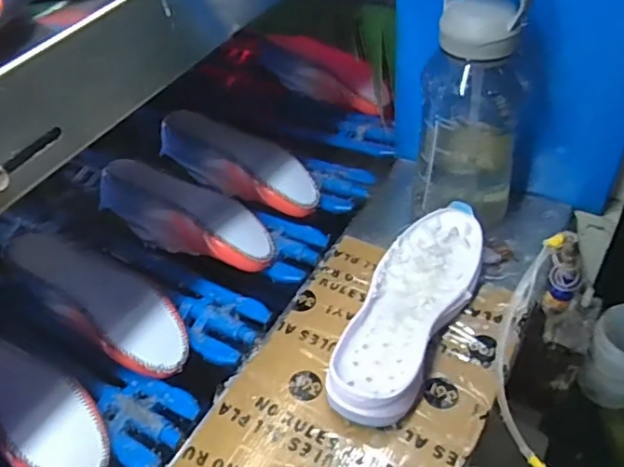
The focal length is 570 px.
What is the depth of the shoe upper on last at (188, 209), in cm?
78.5
